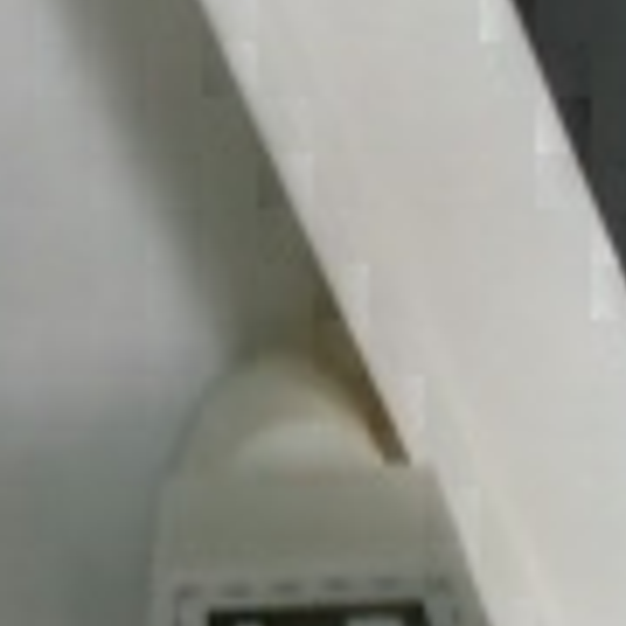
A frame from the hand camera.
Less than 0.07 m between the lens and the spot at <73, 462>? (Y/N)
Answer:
N
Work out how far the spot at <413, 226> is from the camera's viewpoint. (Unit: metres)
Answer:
around 0.130 m
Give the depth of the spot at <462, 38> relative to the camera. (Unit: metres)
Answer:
around 0.129 m
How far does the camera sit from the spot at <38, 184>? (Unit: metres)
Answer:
around 0.150 m
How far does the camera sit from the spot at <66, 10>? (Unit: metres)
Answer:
around 0.148 m
